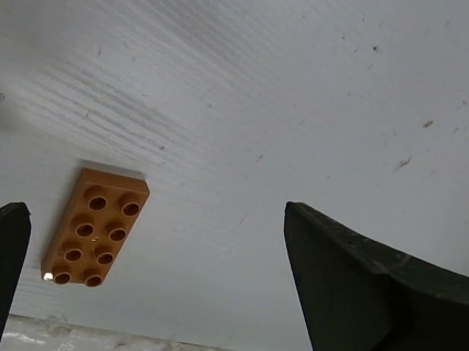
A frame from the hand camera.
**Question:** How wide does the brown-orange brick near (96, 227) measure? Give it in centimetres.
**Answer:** 3.2 cm

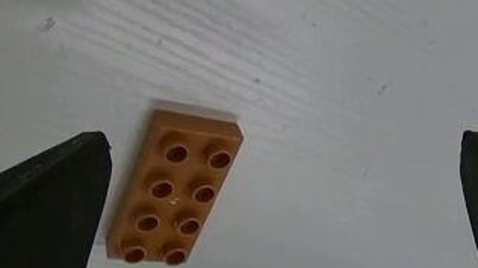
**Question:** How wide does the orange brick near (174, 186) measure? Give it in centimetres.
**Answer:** 3.2 cm

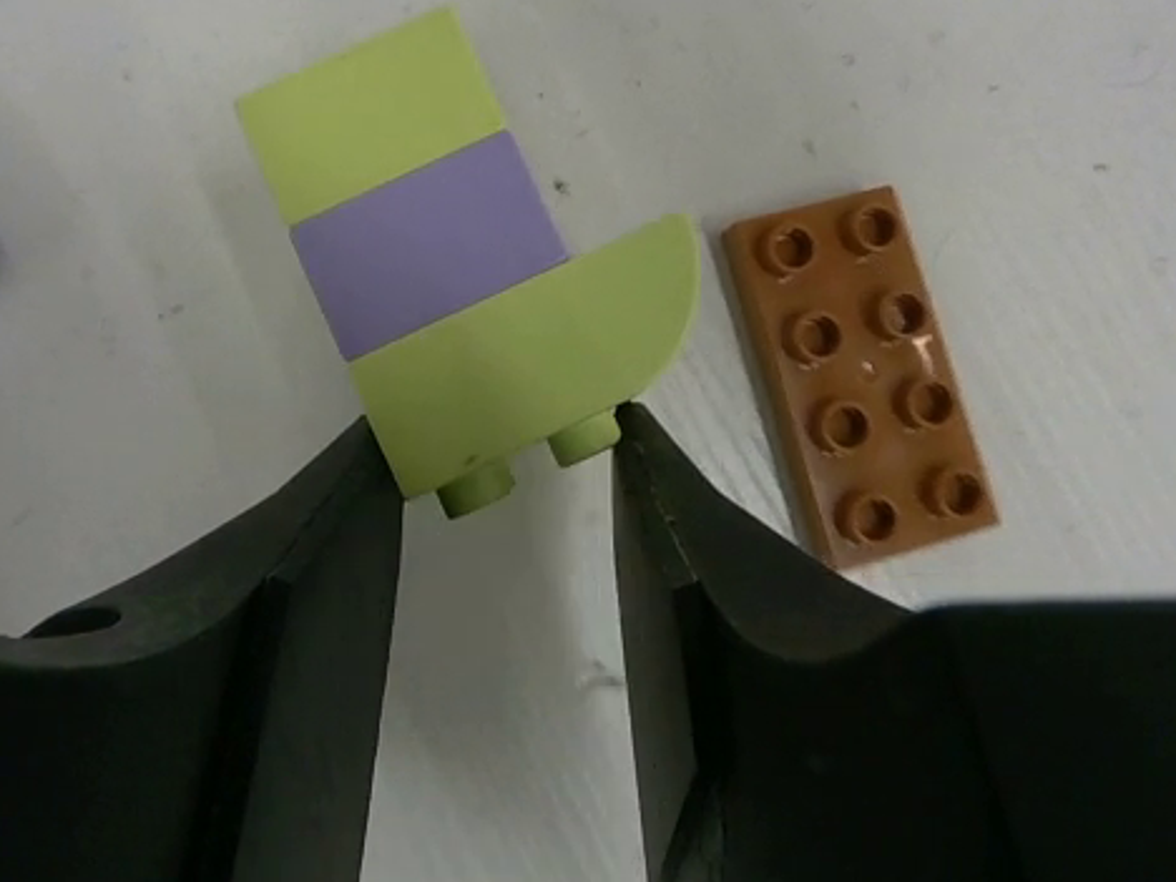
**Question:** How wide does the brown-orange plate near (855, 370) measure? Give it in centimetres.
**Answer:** 3.3 cm

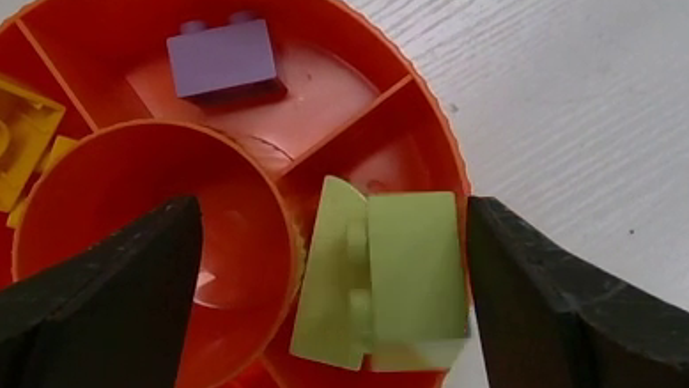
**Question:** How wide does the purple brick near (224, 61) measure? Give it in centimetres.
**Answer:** 2.0 cm

